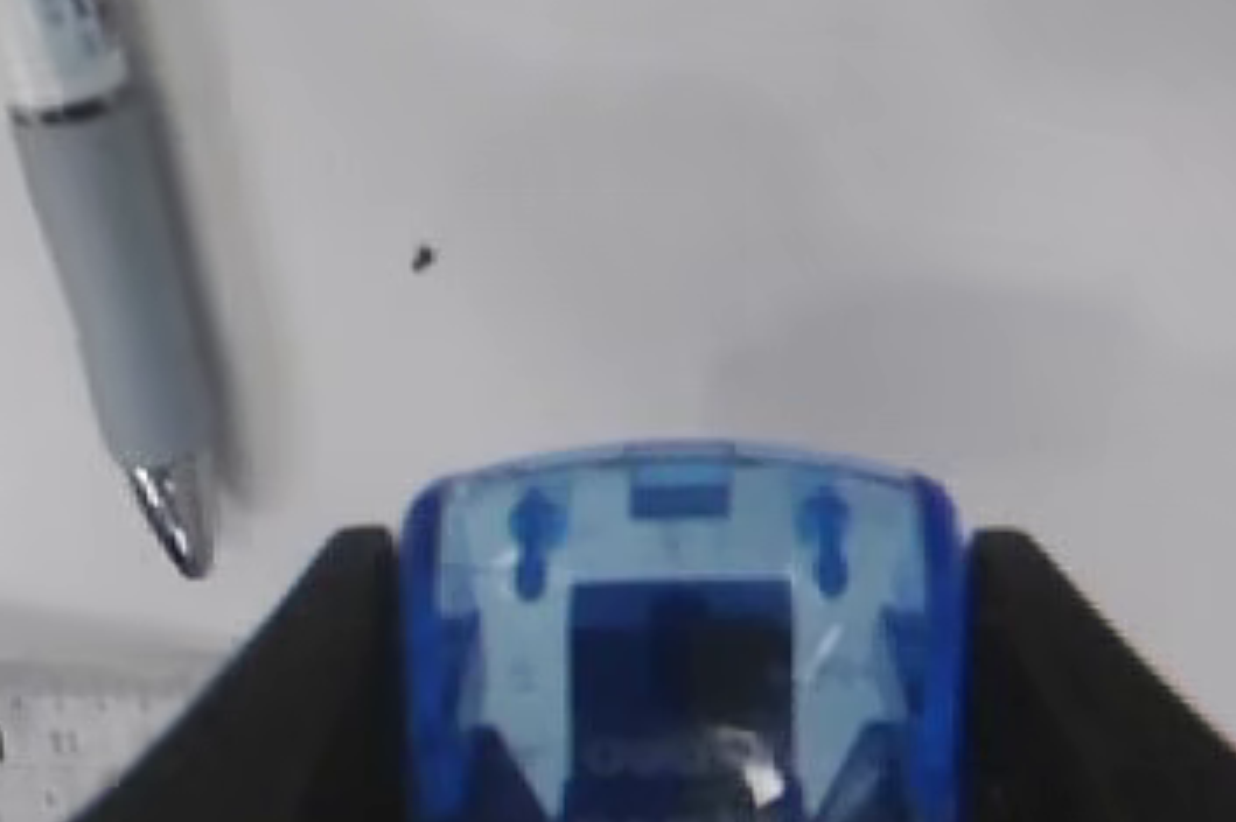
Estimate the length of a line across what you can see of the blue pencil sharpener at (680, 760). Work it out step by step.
Real span ≈ 3.3 cm
Edges: (411, 760), (961, 760)
Apparent span = 961 - 411 = 550 px
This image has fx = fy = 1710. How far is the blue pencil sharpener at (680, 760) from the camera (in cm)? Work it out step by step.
Depth = focal length * real span / apparent span = 1710 * 3.3 / 550 = 10.3 cm
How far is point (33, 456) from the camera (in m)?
0.194
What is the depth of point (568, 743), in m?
0.105
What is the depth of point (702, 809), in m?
0.105
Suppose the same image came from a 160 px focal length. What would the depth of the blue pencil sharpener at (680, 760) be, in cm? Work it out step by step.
Depth = focal length * real span / apparent span = 160 * 3.3 / 550 = 1.0 cm
